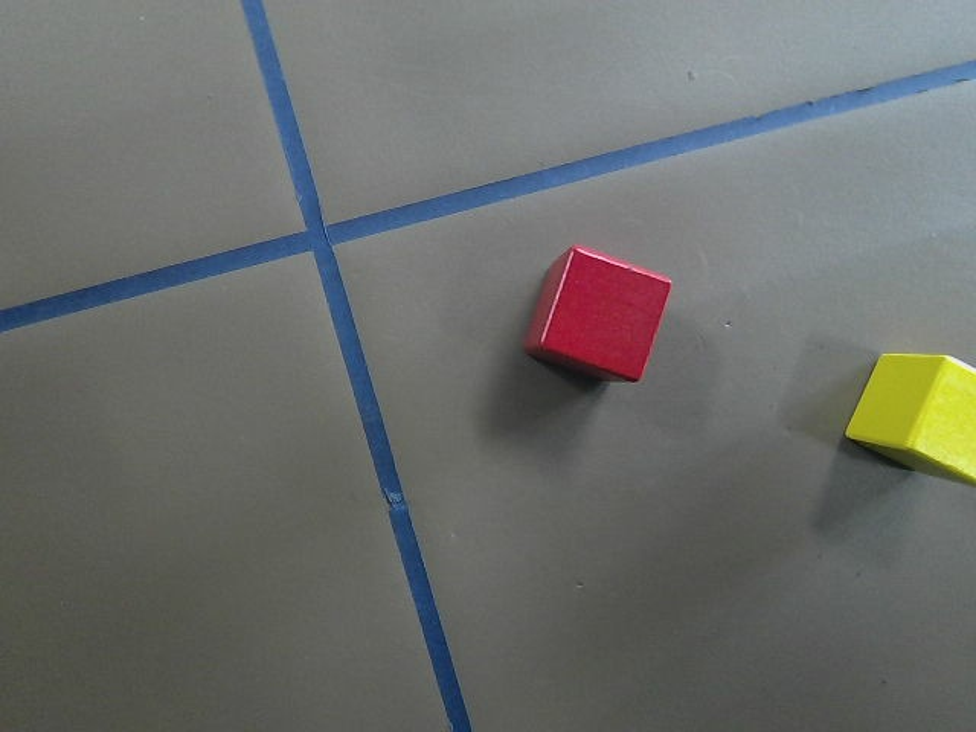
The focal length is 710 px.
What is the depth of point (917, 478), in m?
0.38
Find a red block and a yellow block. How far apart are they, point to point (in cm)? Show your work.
Red block: pixel (595, 327), depth ≈ 31.1 cm
Yellow block: pixel (917, 407), depth ≈ 33.3 cm
Gap in the image plane ≈ 15.9 cm
Depth gap = 33.3 - 31.1 = 2.2 cm
Straight-line distance = √(gap in the image plane² + depth gap²) = √(15.9² + 2.2²) = 16.1 cm
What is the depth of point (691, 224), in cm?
36.6
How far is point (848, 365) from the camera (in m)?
0.38
